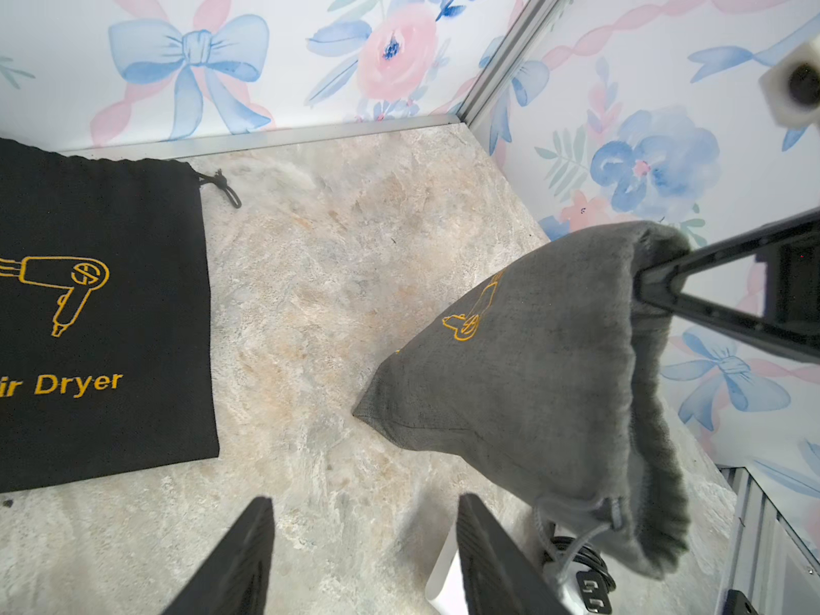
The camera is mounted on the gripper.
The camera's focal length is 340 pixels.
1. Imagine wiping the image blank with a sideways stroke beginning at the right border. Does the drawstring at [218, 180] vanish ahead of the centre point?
No
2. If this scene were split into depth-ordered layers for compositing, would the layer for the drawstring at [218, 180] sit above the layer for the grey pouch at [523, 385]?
No
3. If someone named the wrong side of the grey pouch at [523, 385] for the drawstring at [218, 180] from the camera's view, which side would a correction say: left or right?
Left
